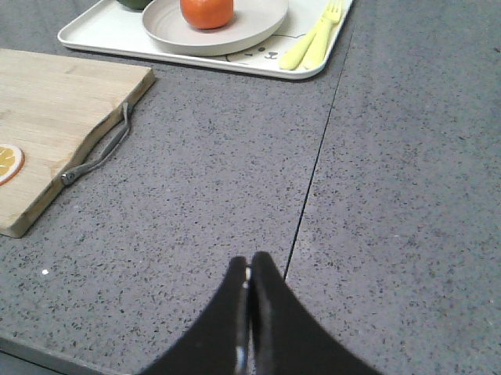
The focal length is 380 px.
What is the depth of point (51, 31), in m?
0.579
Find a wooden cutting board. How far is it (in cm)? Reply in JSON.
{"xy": [61, 101], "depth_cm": 42.5}
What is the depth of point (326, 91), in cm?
43.2
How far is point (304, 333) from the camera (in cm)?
7.3
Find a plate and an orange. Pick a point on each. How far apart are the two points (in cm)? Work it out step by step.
Plate: pixel (256, 19), depth ≈ 55.8 cm
Orange: pixel (200, 13), depth ≈ 50.4 cm
Offset across the image ≈ 7.5 cm
Depth offset = 55.8 − 50.4 = 5.4 cm
Total distance = √(offset across the image² + depth offset²) = √(7.5² + 5.4²) = 9.2 cm
